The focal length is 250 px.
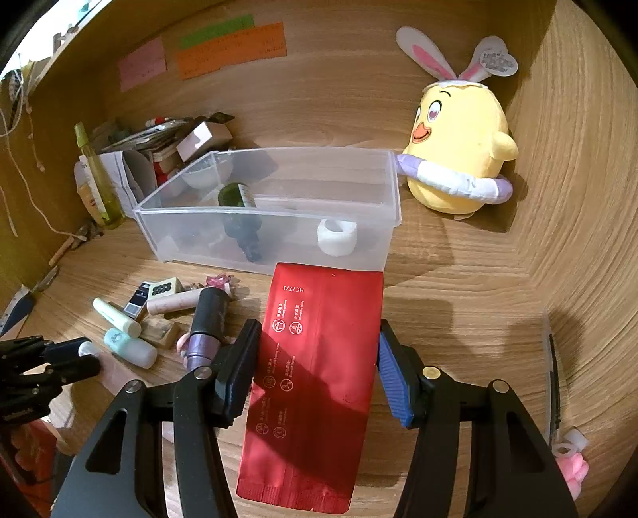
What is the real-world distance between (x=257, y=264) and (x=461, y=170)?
22.6 centimetres

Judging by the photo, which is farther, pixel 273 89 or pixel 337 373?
pixel 273 89

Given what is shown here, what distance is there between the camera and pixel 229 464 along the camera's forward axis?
0.363 ft

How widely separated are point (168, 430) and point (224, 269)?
0.166m

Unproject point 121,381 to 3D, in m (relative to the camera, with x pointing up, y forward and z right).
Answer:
(-0.102, 0.148, -0.169)

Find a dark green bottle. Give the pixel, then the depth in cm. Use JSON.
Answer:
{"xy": [239, 219], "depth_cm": 18.6}

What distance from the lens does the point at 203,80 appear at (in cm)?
31.6

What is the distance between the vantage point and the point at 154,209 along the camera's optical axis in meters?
0.203

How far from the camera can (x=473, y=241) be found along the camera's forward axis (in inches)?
9.73

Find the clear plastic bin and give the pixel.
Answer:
(279,211)

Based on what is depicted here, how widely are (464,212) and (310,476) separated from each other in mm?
297

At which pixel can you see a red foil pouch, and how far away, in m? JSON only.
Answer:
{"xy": [315, 375], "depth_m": 0.100}

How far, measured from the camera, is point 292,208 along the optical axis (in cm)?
31.9

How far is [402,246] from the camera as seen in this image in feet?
0.820

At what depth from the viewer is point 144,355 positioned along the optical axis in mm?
157

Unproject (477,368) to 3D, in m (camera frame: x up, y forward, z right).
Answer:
(-0.077, 0.143, 0.122)

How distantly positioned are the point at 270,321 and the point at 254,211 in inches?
3.81

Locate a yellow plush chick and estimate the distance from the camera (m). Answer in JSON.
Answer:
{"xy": [459, 159], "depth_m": 0.205}

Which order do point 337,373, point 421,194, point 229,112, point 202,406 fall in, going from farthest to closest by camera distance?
point 229,112, point 421,194, point 337,373, point 202,406

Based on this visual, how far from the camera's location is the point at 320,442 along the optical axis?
0.282 feet

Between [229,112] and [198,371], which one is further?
[229,112]

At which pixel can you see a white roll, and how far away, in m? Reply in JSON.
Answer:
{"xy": [337, 237], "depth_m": 0.177}
